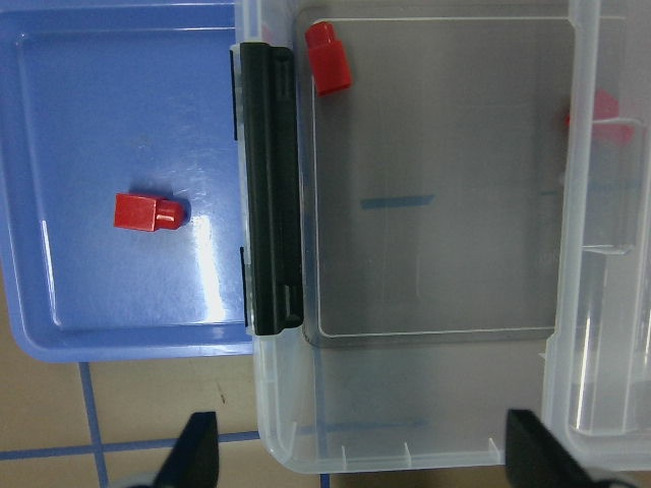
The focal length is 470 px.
The point at 91,215 appears at a camera distance of 45.9 centimetres.
As the crow flies, the point at 91,215 to the point at 25,294 is 9.7 centimetres.
Going straight from the point at 215,100 to the point at 10,380 covers 35.5 centimetres.
The straight-line distance between the point at 23,233 and the point at 314,71 is 31.3 centimetres.
